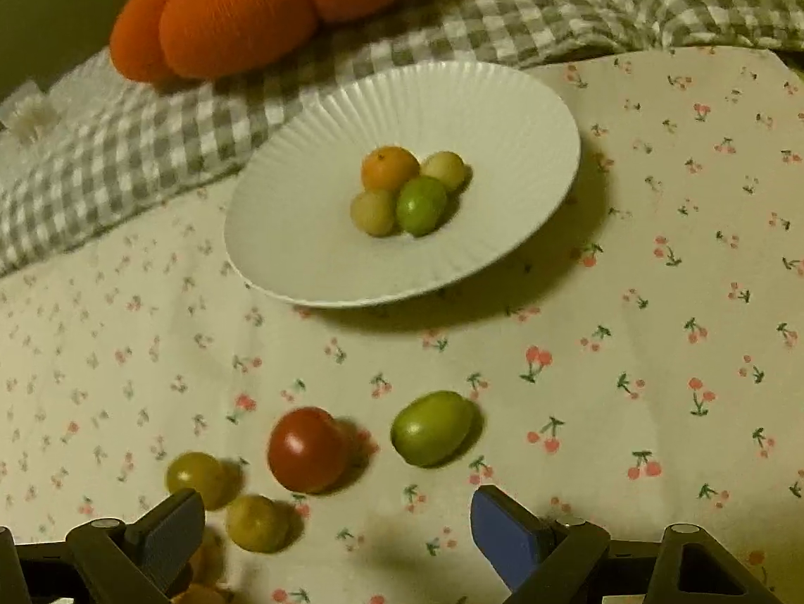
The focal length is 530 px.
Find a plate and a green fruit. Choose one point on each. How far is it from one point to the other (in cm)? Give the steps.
Plate: pixel (293, 239), depth: about 30.4 cm
Green fruit: pixel (429, 430), depth: about 21.0 cm
Offset in the image plane: about 12.0 cm
Depth offset = 30.4 - 21.0 = 9.4 cm
Straight-line distance = sqrt(offset in the image plane^2 + depth offset^2) = sqrt(12.0^2 + 9.4^2) = 15.2 cm
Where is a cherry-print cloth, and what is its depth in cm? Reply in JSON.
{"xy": [688, 348], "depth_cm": 19.6}
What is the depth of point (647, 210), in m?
0.239
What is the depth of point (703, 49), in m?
0.253
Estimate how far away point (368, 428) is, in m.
0.246
